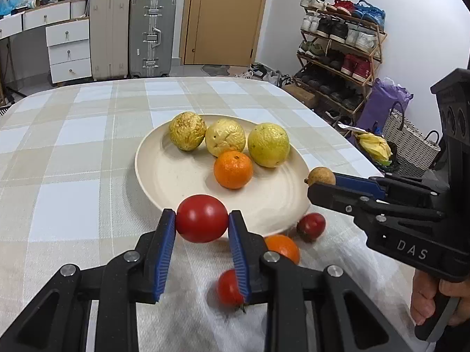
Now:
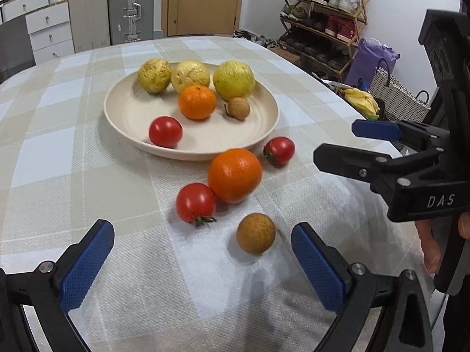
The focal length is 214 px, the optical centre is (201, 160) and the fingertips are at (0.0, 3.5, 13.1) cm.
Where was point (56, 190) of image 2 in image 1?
[83, 255]
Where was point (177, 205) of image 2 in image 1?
[218, 291]
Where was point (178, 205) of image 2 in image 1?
[220, 292]
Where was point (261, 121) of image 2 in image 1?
[294, 191]
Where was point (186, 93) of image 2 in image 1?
[224, 160]
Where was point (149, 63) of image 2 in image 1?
[183, 119]
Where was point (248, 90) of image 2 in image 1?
[283, 157]
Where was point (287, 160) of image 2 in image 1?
[317, 236]
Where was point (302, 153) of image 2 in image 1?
[330, 226]
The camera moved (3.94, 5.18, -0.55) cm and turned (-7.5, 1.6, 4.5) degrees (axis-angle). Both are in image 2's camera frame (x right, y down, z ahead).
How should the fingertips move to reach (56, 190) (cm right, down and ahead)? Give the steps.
Same point in image 1: (83, 255)
Lens distortion: too large to triangulate
Estimated depth ≈ 19.7 cm
Right of the camera ≈ -16.1 cm
Down from the camera ≈ 3.4 cm
From the fingertips = (right, down, depth) - fingertips = (-16.1, 3.4, 19.7) - (0.0, 3.5, 13.1) = (-16.1, -0.1, 6.6) cm
Would the fingertips close on that exact spot? no
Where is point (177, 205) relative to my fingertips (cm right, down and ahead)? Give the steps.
Same point in image 1: (218, 291)
Lens distortion: too large to triangulate
Estimated depth ≈ 18.1 cm
Right of the camera = (x - centre x) · depth / focal length = (177 - 201) · 18.1 / 214 = -2.0 cm
Down from the camera = (y - centre y) · depth / focal length = (205 - 160) · 18.1 / 214 = 3.8 cm
From the fingertips = (right, down, depth) - fingertips = (-2.0, 3.8, 18.1) - (0.0, 3.5, 13.1) = (-2.0, 0.3, 5.0) cm
Would the fingertips close on that exact spot? no
